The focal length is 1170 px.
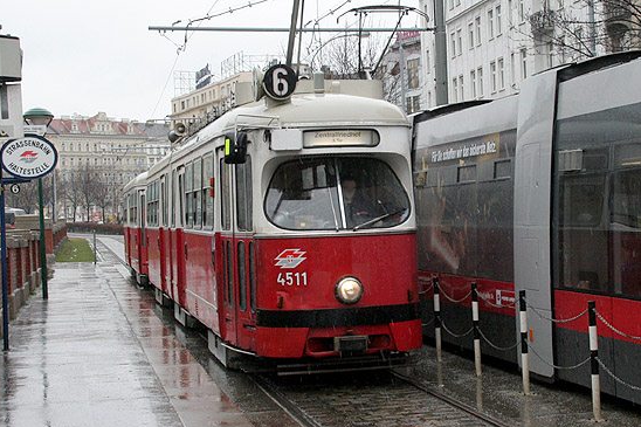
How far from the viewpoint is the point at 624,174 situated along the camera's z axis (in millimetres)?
10370

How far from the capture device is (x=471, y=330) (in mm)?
14806

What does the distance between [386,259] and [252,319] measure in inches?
63.3

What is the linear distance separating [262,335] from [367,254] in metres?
1.40

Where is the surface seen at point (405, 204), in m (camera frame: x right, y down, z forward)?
(0.93, -0.10, 12.81)

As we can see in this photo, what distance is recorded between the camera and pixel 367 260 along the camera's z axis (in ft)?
40.8

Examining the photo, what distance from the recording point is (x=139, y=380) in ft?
46.3

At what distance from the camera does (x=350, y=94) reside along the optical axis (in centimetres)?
1440

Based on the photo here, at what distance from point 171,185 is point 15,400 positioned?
814 centimetres

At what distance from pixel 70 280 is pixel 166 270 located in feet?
49.6

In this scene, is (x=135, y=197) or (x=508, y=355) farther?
(x=135, y=197)

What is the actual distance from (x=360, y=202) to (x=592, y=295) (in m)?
2.86

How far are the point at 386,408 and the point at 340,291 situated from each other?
1361 millimetres

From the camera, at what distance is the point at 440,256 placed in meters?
16.1

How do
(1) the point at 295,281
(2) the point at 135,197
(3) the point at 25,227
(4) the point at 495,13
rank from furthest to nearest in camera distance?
(4) the point at 495,13, (3) the point at 25,227, (2) the point at 135,197, (1) the point at 295,281

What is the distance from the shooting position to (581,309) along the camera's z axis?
37.1 ft

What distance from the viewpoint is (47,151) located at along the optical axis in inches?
651

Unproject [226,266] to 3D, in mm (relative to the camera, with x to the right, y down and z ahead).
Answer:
(-1116, 625, 13983)

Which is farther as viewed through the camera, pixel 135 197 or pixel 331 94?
pixel 135 197

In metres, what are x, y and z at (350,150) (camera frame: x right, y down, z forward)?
(0.32, -0.69, 12.66)

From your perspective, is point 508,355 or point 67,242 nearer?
point 508,355

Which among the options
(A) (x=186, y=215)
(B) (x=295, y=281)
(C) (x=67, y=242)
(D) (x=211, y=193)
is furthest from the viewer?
(C) (x=67, y=242)

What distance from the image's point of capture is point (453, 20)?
68.7 meters
